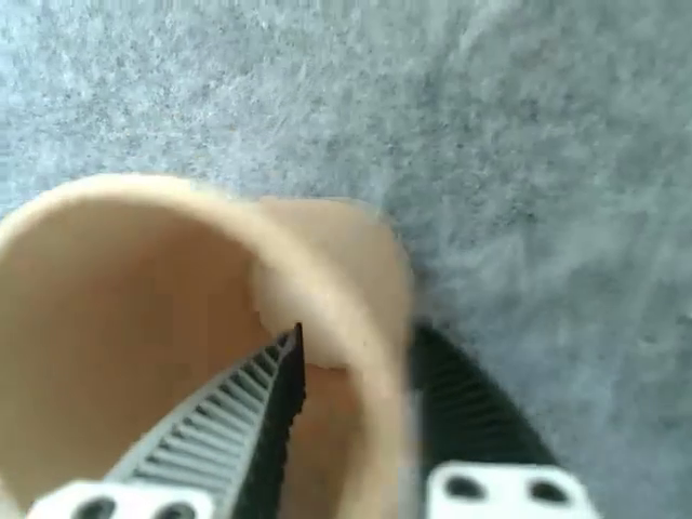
<question>distance camera the spot at <58, 72>
Measure in cm. Digits only.</question>
<answer>17.8</answer>
<question>Please report the distance between the lens and the spot at <553, 222>. Measure in cm. Digits only.</question>
<answer>13.0</answer>
<question>In this picture, how far from the camera is the spot at <474, 149>, in cm? Digits only.</question>
<answer>13.6</answer>
<question>How far do you reckon the spot at <474, 154> is from the spot at <542, 150>, in cm? Digits only.</question>
<answer>1.8</answer>
<question>How far from the spot at <193, 497> is the spot at <474, 149>, in cm? Digits only.</question>
<answer>10.9</answer>
<question>I'm wondering how far the spot at <327, 175> is from the spot at <58, 72>. Measure in cm. Digits only.</question>
<answer>11.2</answer>
<question>Is the spot at <193, 497> nearer to the point the photo was taken from than the spot at <474, 154>?</question>
<answer>Yes.</answer>
